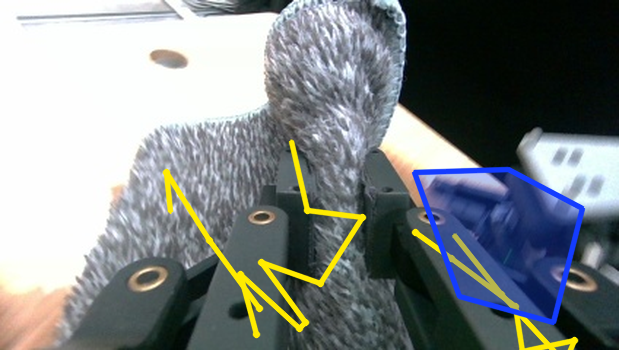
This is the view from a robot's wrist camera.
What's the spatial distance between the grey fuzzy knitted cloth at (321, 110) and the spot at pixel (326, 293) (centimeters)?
The distance is about 5.5 centimeters.
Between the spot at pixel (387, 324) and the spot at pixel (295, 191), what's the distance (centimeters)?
Somewhere around 4.3 centimeters.
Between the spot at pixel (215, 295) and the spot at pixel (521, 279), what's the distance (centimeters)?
Close to 6.2 centimeters.
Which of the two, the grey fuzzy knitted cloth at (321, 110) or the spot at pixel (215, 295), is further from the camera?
Farther: the grey fuzzy knitted cloth at (321, 110)
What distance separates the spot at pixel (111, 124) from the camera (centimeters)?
Roughly 30.0 centimeters.
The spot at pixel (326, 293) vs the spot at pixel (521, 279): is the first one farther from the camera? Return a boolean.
true
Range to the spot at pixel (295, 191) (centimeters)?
8.4 centimeters.
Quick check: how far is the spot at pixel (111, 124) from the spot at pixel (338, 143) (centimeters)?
Straight line: 28.6 centimeters.
